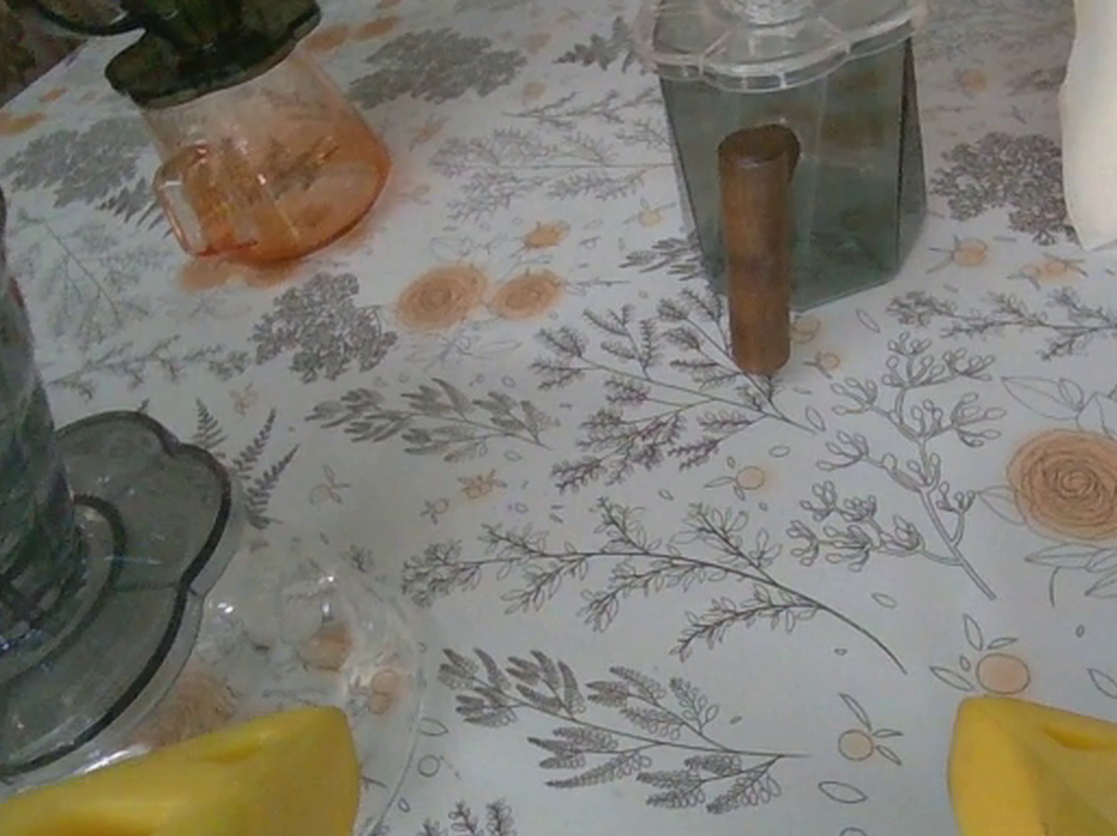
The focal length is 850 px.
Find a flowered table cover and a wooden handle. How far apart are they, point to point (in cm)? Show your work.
Flowered table cover: pixel (715, 595), depth: about 25.3 cm
Wooden handle: pixel (758, 157), depth: about 22.8 cm
Offset across the image: about 12.3 cm
Depth offset = 25.3 - 22.8 = 2.5 cm
Distance = sqrt(offset across the image^2 + depth offset^2) = sqrt(12.3^2 + 2.5^2) = 12.6 cm
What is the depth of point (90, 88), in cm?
63.6
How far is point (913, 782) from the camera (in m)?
0.208
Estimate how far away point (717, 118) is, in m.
0.268
